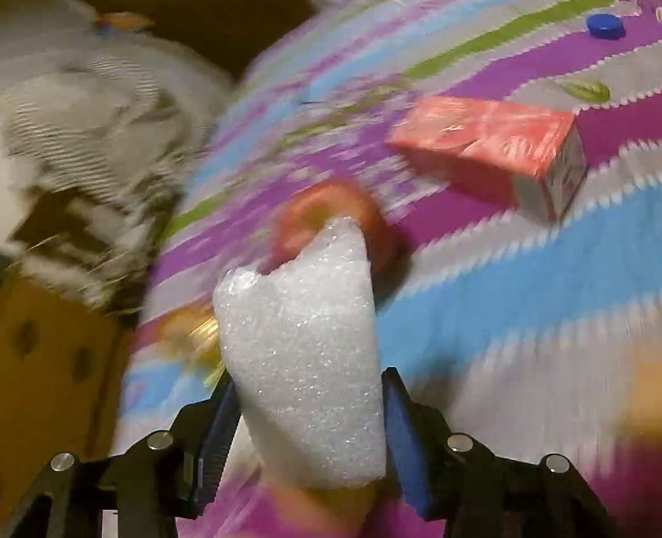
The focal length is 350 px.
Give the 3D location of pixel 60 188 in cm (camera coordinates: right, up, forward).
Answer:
(-116.6, 37.3, 114.2)

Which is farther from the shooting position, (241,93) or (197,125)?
(197,125)

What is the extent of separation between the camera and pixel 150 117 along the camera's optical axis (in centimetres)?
124.2

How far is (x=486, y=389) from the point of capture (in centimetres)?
14.2

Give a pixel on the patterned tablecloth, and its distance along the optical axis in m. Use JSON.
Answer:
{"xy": [592, 265], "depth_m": 0.137}

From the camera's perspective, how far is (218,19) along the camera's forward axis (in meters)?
1.832

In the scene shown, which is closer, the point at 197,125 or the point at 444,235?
the point at 444,235

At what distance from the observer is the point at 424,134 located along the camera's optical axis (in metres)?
0.227

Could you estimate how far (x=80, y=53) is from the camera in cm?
149.4

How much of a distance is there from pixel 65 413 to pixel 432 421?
100.2 cm

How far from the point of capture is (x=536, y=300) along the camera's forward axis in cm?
15.2

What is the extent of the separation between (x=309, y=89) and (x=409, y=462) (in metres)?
0.555

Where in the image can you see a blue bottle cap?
(605, 26)

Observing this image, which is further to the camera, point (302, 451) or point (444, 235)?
point (444, 235)

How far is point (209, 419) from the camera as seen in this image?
0.082 meters

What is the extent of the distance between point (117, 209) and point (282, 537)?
1366mm

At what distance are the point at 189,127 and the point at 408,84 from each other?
1.351 meters

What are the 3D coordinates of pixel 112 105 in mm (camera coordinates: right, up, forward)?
(-912, 715, 1134)

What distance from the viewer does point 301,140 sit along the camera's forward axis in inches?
16.32

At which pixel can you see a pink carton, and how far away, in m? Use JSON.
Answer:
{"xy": [497, 147], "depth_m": 0.177}
